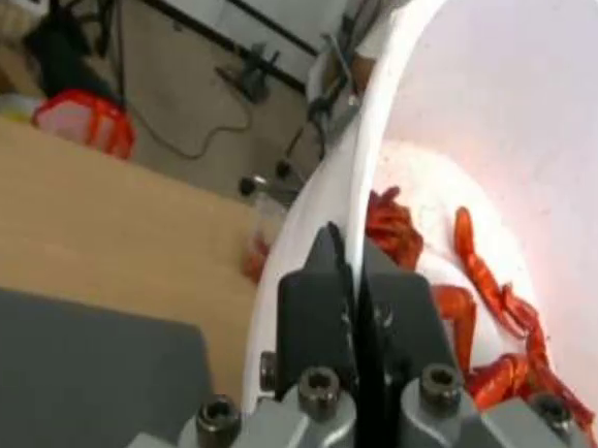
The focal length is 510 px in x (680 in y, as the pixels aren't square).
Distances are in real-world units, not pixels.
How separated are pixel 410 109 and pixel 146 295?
1.541 ft

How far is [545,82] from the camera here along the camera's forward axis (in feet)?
0.72

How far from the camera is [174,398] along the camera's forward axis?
557 millimetres

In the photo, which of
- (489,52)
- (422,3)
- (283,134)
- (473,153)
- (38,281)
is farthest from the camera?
(283,134)

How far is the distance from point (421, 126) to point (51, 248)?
47.9 cm

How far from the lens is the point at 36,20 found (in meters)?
1.90

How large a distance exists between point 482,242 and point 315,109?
206.0cm

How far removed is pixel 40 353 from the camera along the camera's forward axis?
1.610 feet

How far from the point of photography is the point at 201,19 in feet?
10.02

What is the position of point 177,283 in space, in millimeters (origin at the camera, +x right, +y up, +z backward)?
(-161, -59, -660)

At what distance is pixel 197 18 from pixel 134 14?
1.320ft

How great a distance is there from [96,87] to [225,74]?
1.25 metres

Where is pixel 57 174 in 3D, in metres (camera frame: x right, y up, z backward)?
(-0.306, 0.046, -0.636)

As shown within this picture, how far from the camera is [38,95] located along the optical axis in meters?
1.74

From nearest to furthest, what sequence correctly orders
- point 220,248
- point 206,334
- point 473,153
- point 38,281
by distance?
point 473,153
point 38,281
point 206,334
point 220,248

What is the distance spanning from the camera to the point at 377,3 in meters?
2.09

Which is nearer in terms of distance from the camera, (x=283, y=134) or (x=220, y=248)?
(x=220, y=248)

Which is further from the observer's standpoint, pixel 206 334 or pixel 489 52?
pixel 206 334

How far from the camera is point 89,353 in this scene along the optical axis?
1.720 ft

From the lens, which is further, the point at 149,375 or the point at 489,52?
the point at 149,375

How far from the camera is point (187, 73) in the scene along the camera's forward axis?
2791 millimetres

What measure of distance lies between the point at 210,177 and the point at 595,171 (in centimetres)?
223.8

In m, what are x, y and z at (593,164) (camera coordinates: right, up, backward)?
(0.137, 0.021, -0.233)
